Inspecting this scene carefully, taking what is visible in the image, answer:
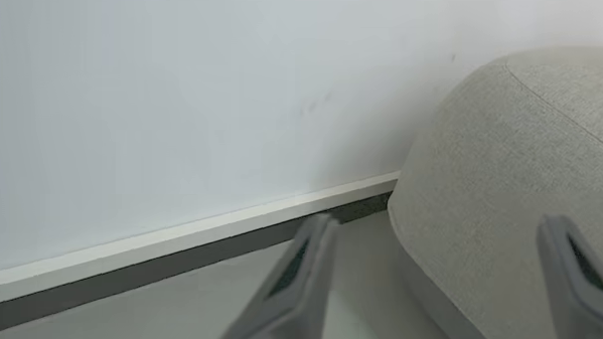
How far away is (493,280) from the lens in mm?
438

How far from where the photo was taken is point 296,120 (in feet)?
1.78

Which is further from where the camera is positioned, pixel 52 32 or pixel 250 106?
pixel 250 106

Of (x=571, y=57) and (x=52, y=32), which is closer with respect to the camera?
(x=52, y=32)

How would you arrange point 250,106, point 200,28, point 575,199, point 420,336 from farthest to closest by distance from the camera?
point 420,336 → point 250,106 → point 200,28 → point 575,199

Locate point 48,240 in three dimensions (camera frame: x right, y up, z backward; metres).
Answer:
(-0.212, -0.063, -0.479)

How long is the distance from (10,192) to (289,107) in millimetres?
242

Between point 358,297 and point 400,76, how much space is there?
277 mm

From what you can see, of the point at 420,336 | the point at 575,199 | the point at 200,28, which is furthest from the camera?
the point at 420,336

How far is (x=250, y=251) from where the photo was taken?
24.94 inches

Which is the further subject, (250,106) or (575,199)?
(250,106)

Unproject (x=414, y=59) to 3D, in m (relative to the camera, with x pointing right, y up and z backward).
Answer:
(0.133, 0.132, -0.579)

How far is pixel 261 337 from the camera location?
0.269 feet

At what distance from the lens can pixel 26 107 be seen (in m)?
0.40

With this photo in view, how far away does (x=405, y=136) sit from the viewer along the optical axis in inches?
26.42

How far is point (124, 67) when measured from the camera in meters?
0.41

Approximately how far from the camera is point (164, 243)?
0.54 m

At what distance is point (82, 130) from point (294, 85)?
0.19m

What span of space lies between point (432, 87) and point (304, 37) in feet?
0.74

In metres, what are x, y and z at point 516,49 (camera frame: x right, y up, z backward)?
(0.312, 0.179, -0.681)

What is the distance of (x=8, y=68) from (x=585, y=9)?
2.436 ft

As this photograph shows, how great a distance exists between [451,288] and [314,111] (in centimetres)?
23.9

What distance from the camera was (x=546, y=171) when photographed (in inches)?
15.25
